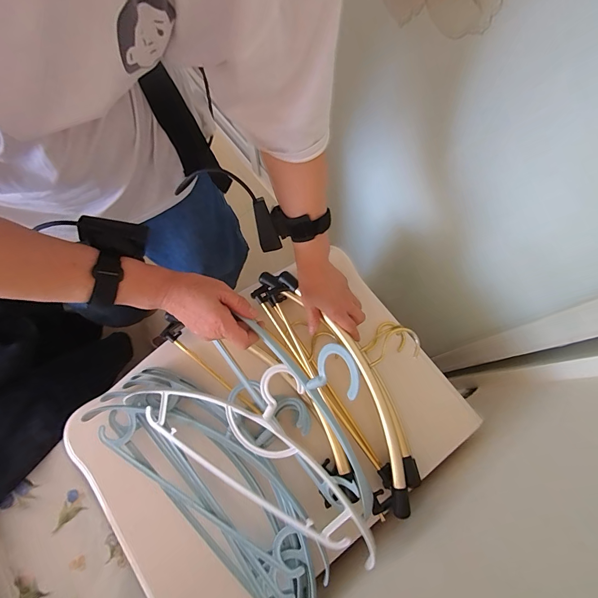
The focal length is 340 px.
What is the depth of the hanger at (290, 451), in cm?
47.7
